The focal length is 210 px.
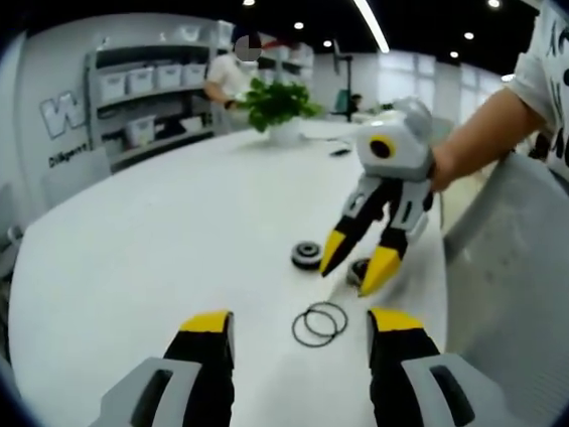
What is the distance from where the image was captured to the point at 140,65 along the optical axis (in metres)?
1.69

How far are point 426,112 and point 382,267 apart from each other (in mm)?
159

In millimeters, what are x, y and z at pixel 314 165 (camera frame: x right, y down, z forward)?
(91, -146, 638)

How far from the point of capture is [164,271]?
0.858 ft

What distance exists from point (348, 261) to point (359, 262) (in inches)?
1.20

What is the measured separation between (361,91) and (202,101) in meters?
3.77

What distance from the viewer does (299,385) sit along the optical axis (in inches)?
5.42

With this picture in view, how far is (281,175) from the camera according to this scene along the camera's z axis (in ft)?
1.87

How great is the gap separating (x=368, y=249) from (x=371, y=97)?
5336 mm

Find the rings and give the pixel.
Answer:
(318, 322)

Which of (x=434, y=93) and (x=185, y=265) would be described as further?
(x=434, y=93)

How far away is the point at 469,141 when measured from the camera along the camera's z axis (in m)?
0.21

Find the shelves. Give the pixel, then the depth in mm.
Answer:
(145,107), 2073 mm

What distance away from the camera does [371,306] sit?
20.5 centimetres

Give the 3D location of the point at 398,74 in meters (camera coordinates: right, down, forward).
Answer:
(2.656, -3.346, 3.767)

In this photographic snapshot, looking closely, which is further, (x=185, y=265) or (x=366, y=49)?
(x=366, y=49)

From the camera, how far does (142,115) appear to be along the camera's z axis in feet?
6.85

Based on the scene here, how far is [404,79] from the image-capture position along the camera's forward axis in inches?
147.39
